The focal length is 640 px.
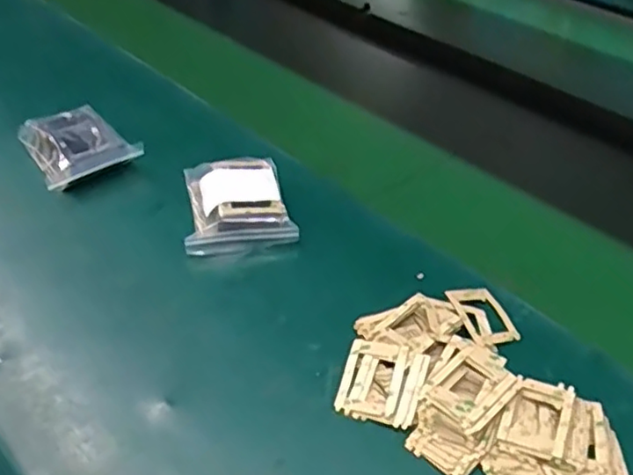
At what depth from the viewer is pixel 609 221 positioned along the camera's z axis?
4.054 ft

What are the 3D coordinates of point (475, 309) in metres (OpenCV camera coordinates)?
(0.118, 0.053, 0.472)

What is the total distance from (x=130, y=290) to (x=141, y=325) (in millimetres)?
41

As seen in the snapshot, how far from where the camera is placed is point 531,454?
38.4 cm

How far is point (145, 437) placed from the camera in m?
0.40

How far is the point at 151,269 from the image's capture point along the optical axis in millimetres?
515

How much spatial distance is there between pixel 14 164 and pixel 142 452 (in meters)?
0.36

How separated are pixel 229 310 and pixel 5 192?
263 millimetres

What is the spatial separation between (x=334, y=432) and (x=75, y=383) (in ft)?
0.59

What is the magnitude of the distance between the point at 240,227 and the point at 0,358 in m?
0.20

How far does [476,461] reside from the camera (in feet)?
1.25

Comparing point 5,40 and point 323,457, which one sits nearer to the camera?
point 323,457

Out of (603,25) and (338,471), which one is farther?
(603,25)

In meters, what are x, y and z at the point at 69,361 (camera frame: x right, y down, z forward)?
(-0.172, 0.087, 0.449)

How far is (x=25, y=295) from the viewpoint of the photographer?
492 mm

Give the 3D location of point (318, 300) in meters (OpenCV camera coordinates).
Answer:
(0.002, 0.048, 0.483)

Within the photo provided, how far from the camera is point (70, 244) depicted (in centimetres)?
53.7

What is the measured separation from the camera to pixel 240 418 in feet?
1.35

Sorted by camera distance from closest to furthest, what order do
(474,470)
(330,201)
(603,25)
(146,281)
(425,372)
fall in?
(474,470) → (425,372) → (146,281) → (330,201) → (603,25)

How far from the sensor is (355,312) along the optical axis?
1.539 feet

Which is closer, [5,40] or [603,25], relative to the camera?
[5,40]

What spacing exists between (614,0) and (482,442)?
1017 mm

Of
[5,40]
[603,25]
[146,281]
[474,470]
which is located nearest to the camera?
[474,470]
